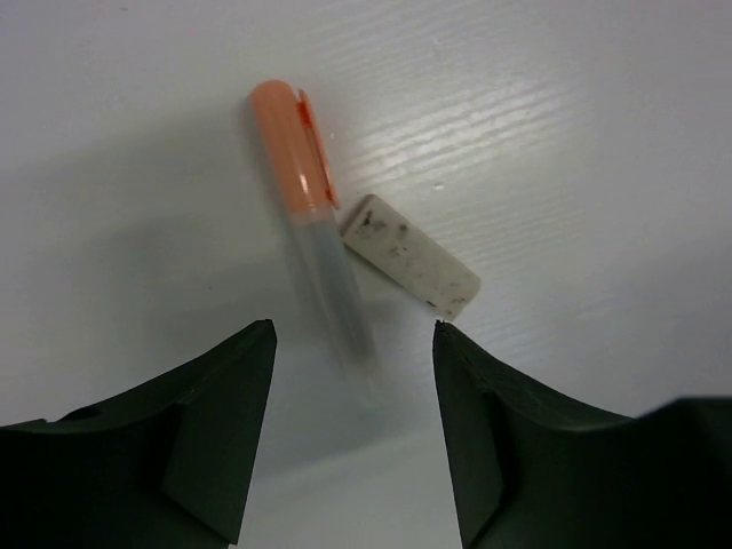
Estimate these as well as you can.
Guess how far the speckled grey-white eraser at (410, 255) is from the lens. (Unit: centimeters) About 16.3 cm.
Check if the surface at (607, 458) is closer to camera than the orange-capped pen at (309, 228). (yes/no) Yes
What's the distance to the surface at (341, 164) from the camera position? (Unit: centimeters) Roughly 16.2 cm.
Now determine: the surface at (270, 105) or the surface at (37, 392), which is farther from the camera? Looks like the surface at (37, 392).
